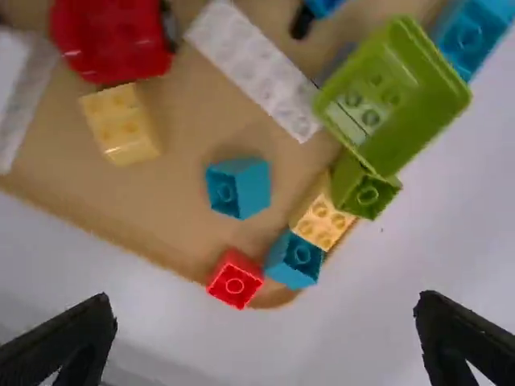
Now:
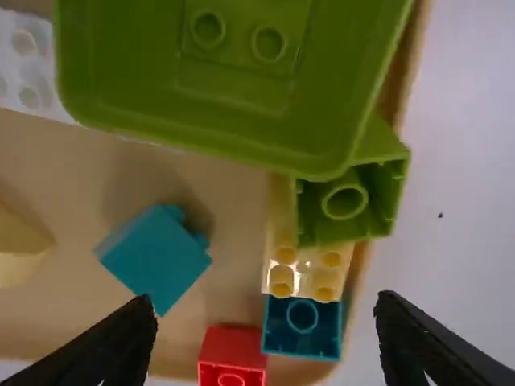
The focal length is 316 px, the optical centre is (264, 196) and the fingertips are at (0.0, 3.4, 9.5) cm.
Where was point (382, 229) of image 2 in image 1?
[370, 217]
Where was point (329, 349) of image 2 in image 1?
[311, 277]
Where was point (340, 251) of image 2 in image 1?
[346, 221]
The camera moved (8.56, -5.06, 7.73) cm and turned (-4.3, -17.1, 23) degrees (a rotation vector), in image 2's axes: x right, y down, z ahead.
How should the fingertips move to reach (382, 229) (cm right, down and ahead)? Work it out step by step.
In image 1: (370, 217)
Lens distortion: small
Corrected for the turn = (370, 217) rotated by (4.3, 17.1, -23) degrees = (483, 124)
Disparity in y = 124 - 229 = -105 px
Pixels from centre = 124 - 196 = -72 px
Depth = (focal length · move down - pixels from centre · move ahead) / disparity = (316 · (-5.06) - (-72) · 7.73) / (-105) = (-1598.96 - (-556.56)) / (-105) = -1042.4 / (-105) = 9.9 cm
Right of the camera = (x - centre x) · depth / focal length = (382 - 264) · 9.9 / 316 = 3.7 cm
Down from the camera = (y - centre y) · depth / focal length = (229 - 196) · 9.9 / 316 = 1.0 cm
From the fingertips = (right, down, depth) - fingertips = (3.7, 1.0, 9.9) - (0.0, 3.4, 9.5) = (3.7, -2.4, 0.4) cm
Would the fingertips close on that exact spot? no
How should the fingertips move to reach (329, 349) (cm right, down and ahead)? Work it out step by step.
In image 1: (311, 277)
Lens distortion: small
Corrected for the turn = (311, 277) rotated by (4.3, 17.1, -23) degrees = (438, 213)
Disparity in y = 213 - 349 = -136 px
Pixels from centre = 213 - 196 = 17 px
Depth = (focal length · move down - pixels from centre · move ahead) / disparity = (316 · (-5.06) - 17 · 7.73) / (-136) = (-1598.96 - 131.41) / (-136) = -1730.37 / (-136) = 12.7 cm
Right of the camera = (x - centre x) · depth / focal length = (329 - 264) · 12.7 / 316 = 2.6 cm
Down from the camera = (y - centre y) · depth / focal length = (349 - 196) · 12.7 / 316 = 6.1 cm
From the fingertips = (right, down, depth) - fingertips = (2.6, 6.1, 12.7) - (0.0, 3.4, 9.5) = (2.6, 2.7, 3.2) cm
Would the fingertips close on that exact spot? no
